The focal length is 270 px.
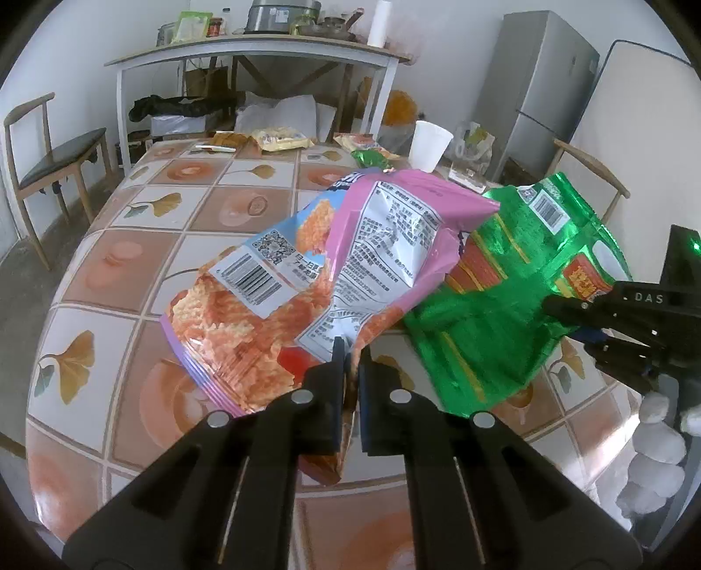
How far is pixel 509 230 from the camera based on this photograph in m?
0.195

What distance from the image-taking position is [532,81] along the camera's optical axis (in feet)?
3.514

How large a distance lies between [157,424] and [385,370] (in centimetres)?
11.9

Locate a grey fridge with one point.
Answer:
(535, 83)

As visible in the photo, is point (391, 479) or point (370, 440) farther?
point (391, 479)

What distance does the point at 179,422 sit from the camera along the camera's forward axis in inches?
4.00

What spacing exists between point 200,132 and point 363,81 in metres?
0.999

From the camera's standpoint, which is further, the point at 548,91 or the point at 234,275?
the point at 548,91

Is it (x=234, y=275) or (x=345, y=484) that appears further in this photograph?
(x=234, y=275)

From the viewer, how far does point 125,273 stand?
0.157 meters

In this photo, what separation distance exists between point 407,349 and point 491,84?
2.304m

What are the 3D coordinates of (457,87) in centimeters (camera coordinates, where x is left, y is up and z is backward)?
(-84.4, 154.6, -164.5)

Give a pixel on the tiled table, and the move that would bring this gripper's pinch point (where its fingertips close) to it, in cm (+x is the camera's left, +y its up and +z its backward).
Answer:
(132,263), offset (18.1, 4.8, -3.6)

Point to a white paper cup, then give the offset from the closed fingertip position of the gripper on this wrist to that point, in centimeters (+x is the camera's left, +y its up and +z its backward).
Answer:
(430,145), offset (-13.8, 27.3, -29.5)

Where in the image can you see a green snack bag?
(495, 307)

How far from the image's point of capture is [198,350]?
0.129 m

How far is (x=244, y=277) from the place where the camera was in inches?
5.83

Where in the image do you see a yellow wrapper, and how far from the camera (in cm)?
[281,138], 38.8 cm

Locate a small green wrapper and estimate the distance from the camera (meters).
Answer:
(373,160), 0.380 meters

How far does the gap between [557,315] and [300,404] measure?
7.39 inches

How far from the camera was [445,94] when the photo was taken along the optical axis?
1702 mm

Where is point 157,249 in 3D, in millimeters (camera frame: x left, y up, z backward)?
(165, 26, -185)

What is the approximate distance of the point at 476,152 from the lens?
156.5 cm
